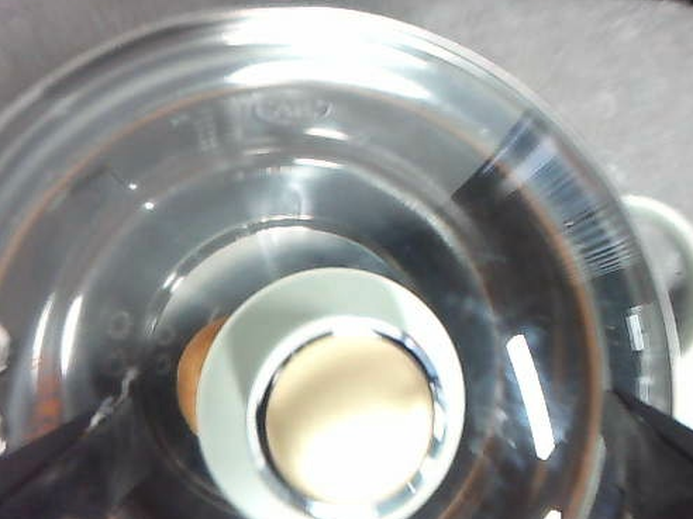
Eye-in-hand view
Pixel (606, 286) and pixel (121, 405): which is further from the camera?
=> Pixel (606, 286)
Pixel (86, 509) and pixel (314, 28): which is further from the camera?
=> Pixel (314, 28)
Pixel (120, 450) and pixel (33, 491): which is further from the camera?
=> Pixel (120, 450)
